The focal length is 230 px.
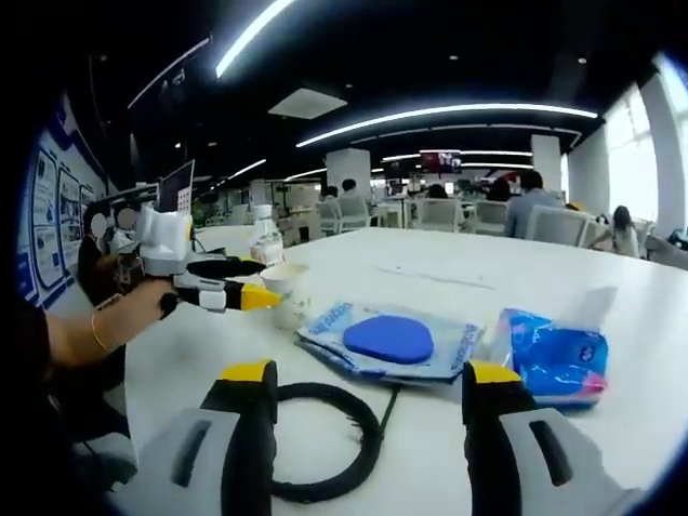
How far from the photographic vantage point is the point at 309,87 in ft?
8.397

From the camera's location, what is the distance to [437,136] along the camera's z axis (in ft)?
15.809

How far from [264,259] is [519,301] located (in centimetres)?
44.5

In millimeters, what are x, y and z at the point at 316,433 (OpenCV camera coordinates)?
(-27, 145, 149)

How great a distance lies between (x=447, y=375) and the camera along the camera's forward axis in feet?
0.576

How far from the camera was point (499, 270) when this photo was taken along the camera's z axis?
466mm

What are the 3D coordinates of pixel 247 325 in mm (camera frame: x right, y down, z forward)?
(-156, 105, 332)

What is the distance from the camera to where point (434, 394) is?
17.6cm

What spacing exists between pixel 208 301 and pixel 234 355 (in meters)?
0.111

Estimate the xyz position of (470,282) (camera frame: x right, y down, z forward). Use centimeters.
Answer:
(25.7, 5.1, 41.9)

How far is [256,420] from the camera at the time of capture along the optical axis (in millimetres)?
63

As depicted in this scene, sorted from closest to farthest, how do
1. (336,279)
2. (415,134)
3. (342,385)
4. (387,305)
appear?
(342,385)
(387,305)
(336,279)
(415,134)

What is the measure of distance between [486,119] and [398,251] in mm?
5132

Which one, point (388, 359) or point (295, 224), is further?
point (295, 224)

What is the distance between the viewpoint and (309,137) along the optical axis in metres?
4.856

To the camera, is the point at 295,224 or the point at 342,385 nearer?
the point at 342,385

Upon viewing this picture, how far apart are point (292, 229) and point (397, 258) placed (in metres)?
4.594

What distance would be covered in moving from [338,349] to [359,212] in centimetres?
319.0

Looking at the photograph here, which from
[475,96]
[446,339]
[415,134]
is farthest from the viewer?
[415,134]

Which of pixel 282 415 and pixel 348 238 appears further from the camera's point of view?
pixel 348 238

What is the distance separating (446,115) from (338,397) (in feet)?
17.678

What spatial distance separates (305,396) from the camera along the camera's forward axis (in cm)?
19.2

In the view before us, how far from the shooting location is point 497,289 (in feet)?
1.228
